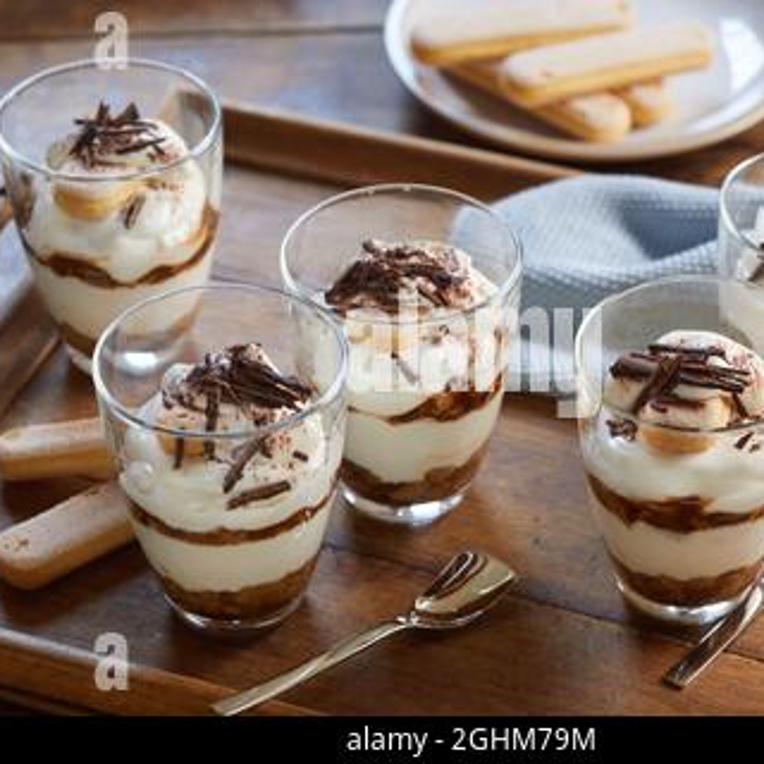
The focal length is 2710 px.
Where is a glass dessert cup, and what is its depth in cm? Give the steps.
Location: (228, 445)
Endpoints: (216, 285), (239, 631)
Size in pixels = √((239 - 216)² + (631 - 285)²) = 347 px
Actual size ≈ 10.3 cm
Depth = focal length × actual size / size in pixels = 2710 × 10.3 / 347 = 80.4 cm
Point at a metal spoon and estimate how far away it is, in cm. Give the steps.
Location: (426, 612)
Endpoints: (216, 712), (509, 569)
Size in pixels = √((509 - 216)² + (712 - 569)²) = 326 px
Actual size ≈ 10.0 cm
Depth = focal length × actual size / size in pixels = 2710 × 10.0 / 326 = 83.1 cm
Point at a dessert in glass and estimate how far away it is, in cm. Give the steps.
Location: (693, 435)
Endpoints: (676, 621), (707, 278)
Size in pixels = √((707 - 676)² + (621 - 278)²) = 344 px
Actual size ≈ 10.2 cm
Depth = focal length × actual size / size in pixels = 2710 × 10.2 / 344 = 80.4 cm
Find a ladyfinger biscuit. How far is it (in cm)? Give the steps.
Location: (602, 63)
Endpoints: (500, 82), (710, 41)
Size in pixels = √((710 - 500)² + (82 - 41)²) = 214 px
Actual size ≈ 8.3 cm
Depth = focal length × actual size / size in pixels = 2710 × 8.3 / 214 = 105.1 cm
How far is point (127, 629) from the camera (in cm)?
82.8
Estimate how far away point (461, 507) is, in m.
0.878
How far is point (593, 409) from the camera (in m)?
0.798
